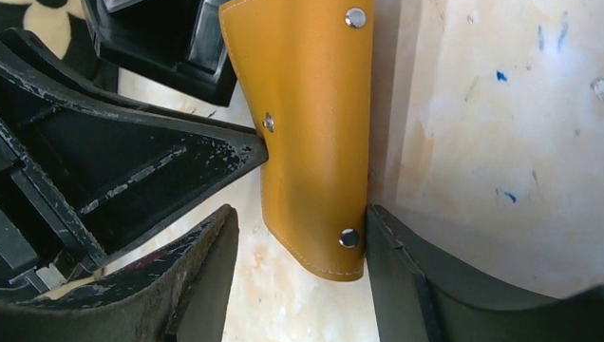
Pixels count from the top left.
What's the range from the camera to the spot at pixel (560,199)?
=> 4.0 inches
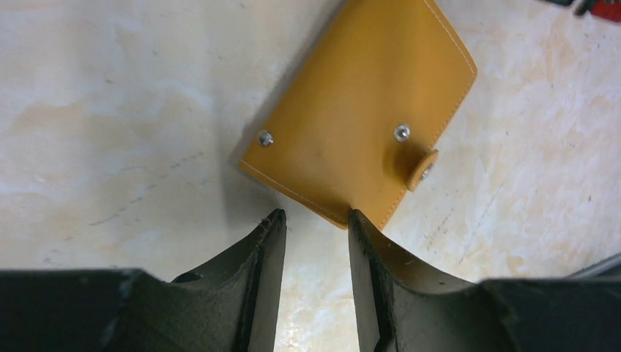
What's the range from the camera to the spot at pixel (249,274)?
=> 3.1 inches
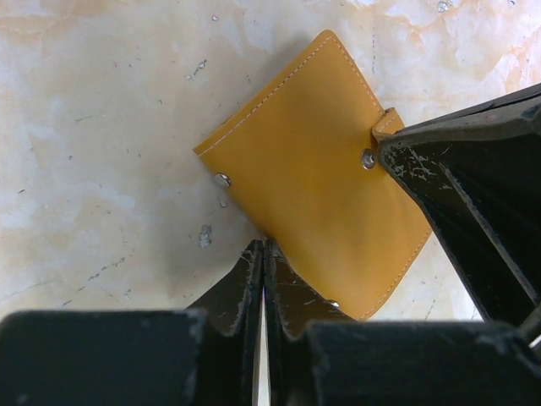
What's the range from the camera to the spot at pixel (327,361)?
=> 1.3 inches
